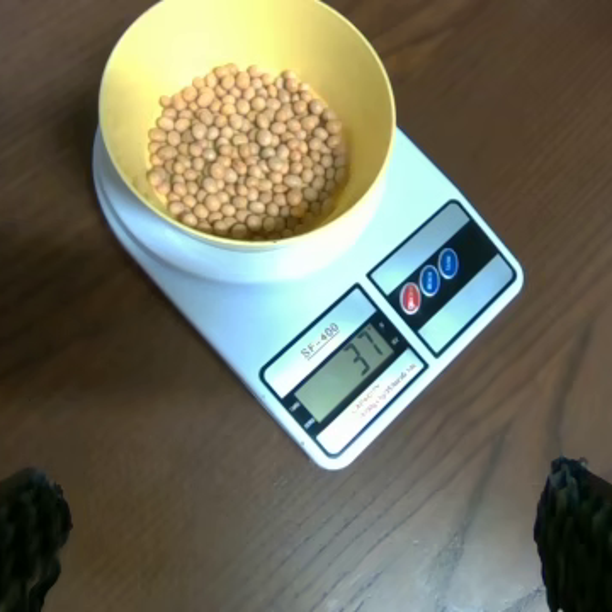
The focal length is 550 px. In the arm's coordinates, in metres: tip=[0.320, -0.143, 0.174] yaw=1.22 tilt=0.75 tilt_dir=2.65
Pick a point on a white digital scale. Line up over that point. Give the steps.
White digital scale: pixel (337, 325)
Spot straight below the gripper: (252, 479)
Gap right in the image ≈ 0.037 m
Gap up in the image ≈ 0.073 m
Image right, in the arm's axes = (cos(yaw), sin(yaw)) = (cos(1.22), sin(1.22)) = (0.344, 0.939)
Image up, in the arm's axes = (-sin(yaw), cos(yaw)) = (-0.939, 0.344)
Move = gap right × image right + gap up × image up = 0.037 × (0.344, 0.939) + 0.073 × (-0.939, 0.344) = (-0.056, 0.060) m
Goal = tip + move = (0.320, -0.143) + (-0.056, 0.060) = (0.264, -0.083) m
Distance to move = √((-0.056)² + 0.060²) = 0.082 m
Lined up before the move (within 0.02 m)? 0.082 ≥ 0.02, so no
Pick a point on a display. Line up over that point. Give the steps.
Display: pixel (362, 354)
Spot straight below the gripper: (252, 479)
Gap right in the image ≈ 0.050 m
Gap up in the image ≈ 0.060 m
Image right, in the arm's axes = (cos(yaw), sin(yaw)) = (cos(1.22), sin(1.22)) = (0.344, 0.939)
Image up, in the arm's axes = (-sin(yaw), cos(yaw)) = (-0.939, 0.344)
Move = gap right × image right + gap up × image up = 0.050 × (0.344, 0.939) + 0.060 × (-0.939, 0.344) = (-0.039, 0.068) m
Goal = tip + move = (0.320, -0.143) + (-0.039, 0.068) = (0.281, -0.075) m
Distance to move = √((-0.039)² + 0.068²) = 0.078 m
Lined up before the move (within 0.02 m)? 0.078 ≥ 0.02, so no
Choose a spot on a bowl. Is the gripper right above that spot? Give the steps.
Bowl: pixel (192, 34)
Spot straight below the gripper: (252, 479)
Gap right in the image ≈ -0.037 m
Gap up in the image ≈ 0.190 m
Image right, in the arm's axes = (cos(yaw), sin(yaw)) = (cos(1.22), sin(1.22)) = (0.344, 0.939)
Image up, in the arm's axes = (-sin(yaw), cos(yaw)) = (-0.939, 0.344)
Move = gap right × image right + gap up × image up = -0.037 × (0.344, 0.939) + 0.190 × (-0.939, 0.344) = (-0.191, 0.031) m
Goal = tip + move = (0.320, -0.143) + (-0.191, 0.031) = (0.129, -0.112) m
Distance to move = √((-0.191)² + 0.031²) = 0.193 m
Lined up (within 0.02 m)? 0.193 ≥ 0.02, so no
